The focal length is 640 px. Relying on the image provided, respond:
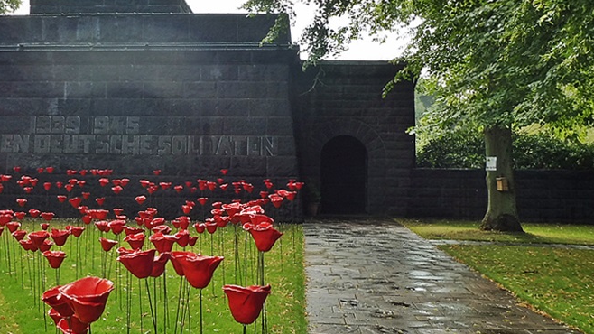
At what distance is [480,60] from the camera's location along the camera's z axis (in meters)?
10.9

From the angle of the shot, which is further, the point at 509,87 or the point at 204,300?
the point at 509,87

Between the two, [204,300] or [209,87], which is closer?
[204,300]

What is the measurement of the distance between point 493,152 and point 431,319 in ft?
30.4

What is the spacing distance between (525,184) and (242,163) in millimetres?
8172

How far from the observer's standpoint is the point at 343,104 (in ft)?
58.2

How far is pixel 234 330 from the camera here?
556cm

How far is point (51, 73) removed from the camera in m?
14.6

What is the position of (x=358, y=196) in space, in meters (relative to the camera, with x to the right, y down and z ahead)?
(1.70, 0.82, 19.01)

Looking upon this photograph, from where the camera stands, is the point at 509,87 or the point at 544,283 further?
the point at 509,87

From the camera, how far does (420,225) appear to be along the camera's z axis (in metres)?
16.2

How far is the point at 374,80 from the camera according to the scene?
58.5 ft

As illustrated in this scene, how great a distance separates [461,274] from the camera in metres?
9.06

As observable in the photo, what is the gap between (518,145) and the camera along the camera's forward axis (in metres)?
19.6

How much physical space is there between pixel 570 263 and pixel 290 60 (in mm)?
7959

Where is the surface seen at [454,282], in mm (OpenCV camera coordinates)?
(1896, 1418, 8444)

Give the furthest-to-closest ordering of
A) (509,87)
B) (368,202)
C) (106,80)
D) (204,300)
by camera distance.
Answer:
(368,202) > (106,80) > (509,87) > (204,300)

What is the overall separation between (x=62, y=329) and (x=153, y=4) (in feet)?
46.6

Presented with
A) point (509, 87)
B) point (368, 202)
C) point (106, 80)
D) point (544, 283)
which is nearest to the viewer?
point (544, 283)

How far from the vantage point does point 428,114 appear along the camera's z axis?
1387cm

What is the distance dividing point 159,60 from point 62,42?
8.03 ft

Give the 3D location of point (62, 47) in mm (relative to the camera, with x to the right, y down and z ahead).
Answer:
(-5593, -2863, 14541)

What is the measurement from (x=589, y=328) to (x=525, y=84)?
179 inches
